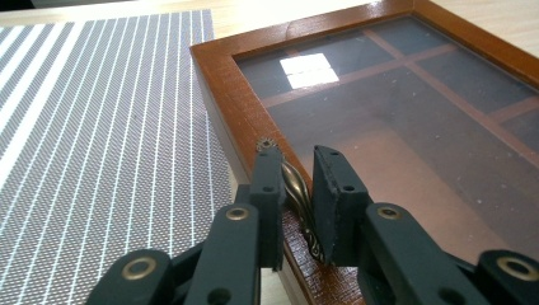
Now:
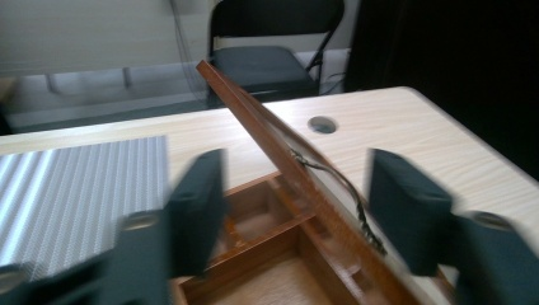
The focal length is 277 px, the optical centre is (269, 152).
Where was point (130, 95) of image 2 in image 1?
hidden
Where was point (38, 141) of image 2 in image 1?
[66, 14]
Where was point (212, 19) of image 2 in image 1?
out of view
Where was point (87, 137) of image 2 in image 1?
[121, 11]
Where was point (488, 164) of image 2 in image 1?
out of view
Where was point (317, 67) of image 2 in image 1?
out of view
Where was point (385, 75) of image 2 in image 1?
out of view
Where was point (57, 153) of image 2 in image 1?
[90, 26]
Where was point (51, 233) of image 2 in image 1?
[81, 93]
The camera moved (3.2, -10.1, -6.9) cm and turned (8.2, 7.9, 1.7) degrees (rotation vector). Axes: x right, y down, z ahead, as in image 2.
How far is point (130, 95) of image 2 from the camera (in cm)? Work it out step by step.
In image 1: hidden, so can't triangulate
Depth: about 161.3 cm
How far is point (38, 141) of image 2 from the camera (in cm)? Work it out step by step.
In image 1: (66, 14)
Lens distortion: small
With the camera's turn undone = (66, 14) rotated by (-8.2, -7.9, -1.7) degrees = (12, 54)
Parallax in y = 54 - 141 = -87 px
Pixels from centre = 54 - 152 = -98 px
Depth = (focal length * move down - pixels from centre * move ahead) / parallax = (277 * (-10.1) - (-98) * (-6.9)) / (-87) = (-2797.7 - 676.2) / (-87) = -3473.9 / (-87) = 39.9 cm
